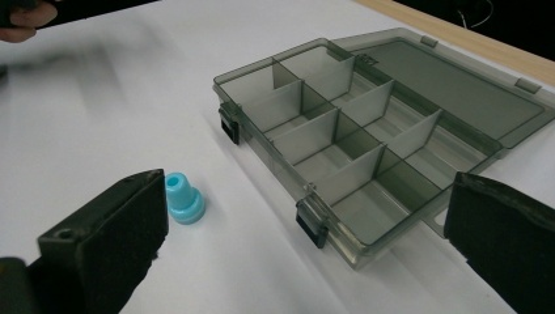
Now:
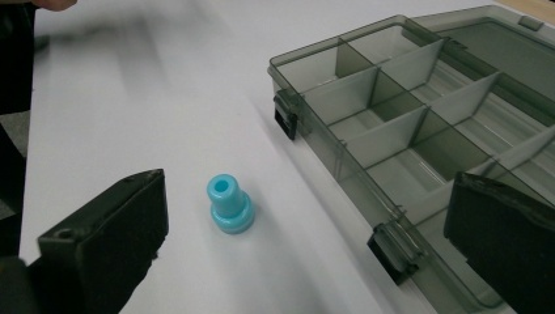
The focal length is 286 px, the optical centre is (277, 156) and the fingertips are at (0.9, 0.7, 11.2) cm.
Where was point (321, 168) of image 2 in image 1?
[261, 165]
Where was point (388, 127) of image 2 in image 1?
[307, 126]
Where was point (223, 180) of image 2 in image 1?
[174, 177]
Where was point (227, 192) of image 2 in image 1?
[177, 186]
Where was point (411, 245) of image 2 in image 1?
[320, 211]
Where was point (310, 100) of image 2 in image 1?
[247, 109]
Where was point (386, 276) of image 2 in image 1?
[311, 243]
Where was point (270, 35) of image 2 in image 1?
[218, 58]
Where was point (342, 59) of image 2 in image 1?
[277, 76]
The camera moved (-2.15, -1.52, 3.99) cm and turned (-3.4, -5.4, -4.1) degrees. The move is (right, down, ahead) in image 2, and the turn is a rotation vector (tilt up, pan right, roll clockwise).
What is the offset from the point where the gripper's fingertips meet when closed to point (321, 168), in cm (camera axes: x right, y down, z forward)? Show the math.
Match in image 1: (261, 165)
Lens distortion: small
Corrected for the turn = (261, 165) rotated by (3.4, 5.4, 4.1) degrees = (288, 148)
Parallax in x = 288 - 321 = -33 px
Pixels from centre = 288 - 277 = 11 px
Depth = (focal length * move right - pixels from centre * move ahead) / parallax = (286 * (-2.15) - 11 * 3.99) / (-33) = (-614.9 - 43.89) / (-33) = -658.79 / (-33) = 20.0 cm
Right of the camera = (x - centre x) * depth / focal length = (321 - 277) * 20.0 / 286 = 3.1 cm
Down from the camera = (y - centre y) * depth / focal length = (168 - 156) * 20.0 / 286 = 0.8 cm
Offset = (right, down, depth) - fingertips = (3.1, 0.8, 20.0) - (0.9, 0.7, 11.2) = (2.2, 0.1, 8.8) cm
Between the fingers? no
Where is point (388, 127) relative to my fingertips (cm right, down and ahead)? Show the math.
Match in image 1: (307, 126)
Lens distortion: small
Corrected for the turn = (307, 126) rotated by (3.4, 5.4, 4.1) degrees = (338, 111)
Parallax in x = 338 - 388 = -50 px
Pixels from centre = 338 - 277 = 61 px
Depth = (focal length * move right - pixels from centre * move ahead) / parallax = (286 * (-2.15) - 61 * 3.99) / (-50) = (-614.9 - 243.39) / (-50) = -858.29 / (-50) = 17.2 cm
Right of the camera = (x - centre x) * depth / focal length = (388 - 277) * 17.2 / 286 = 6.7 cm
Down from the camera = (y - centre y) * depth / focal length = (127 - 156) * 17.2 / 286 = -1.7 cm
Offset = (right, down, depth) - fingertips = (6.7, -1.7, 17.2) - (0.9, 0.7, 11.2) = (5.8, -2.4, 6.0) cm
Between the fingers? no
